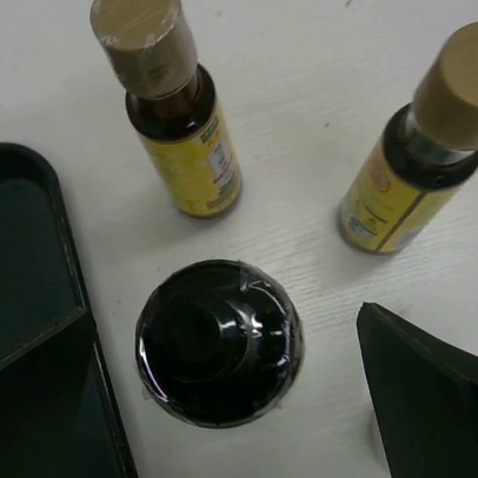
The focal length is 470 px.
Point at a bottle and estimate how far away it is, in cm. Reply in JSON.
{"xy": [139, 26], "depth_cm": 13.5}
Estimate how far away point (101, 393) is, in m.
0.251
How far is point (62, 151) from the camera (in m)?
0.297
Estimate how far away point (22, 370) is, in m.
0.102
